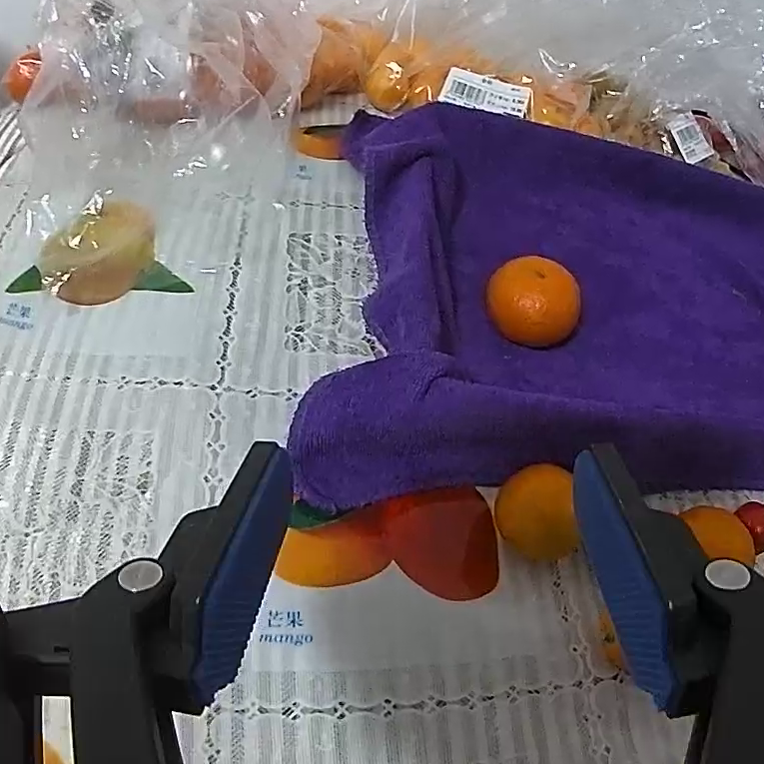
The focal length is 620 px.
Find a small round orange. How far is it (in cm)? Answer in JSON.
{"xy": [534, 297], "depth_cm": 26.0}
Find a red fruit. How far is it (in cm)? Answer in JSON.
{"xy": [440, 536], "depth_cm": 20.5}
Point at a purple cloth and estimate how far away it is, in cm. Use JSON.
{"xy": [684, 365], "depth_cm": 28.7}
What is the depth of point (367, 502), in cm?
20.6
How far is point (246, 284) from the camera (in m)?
0.268
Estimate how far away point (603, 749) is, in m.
0.157
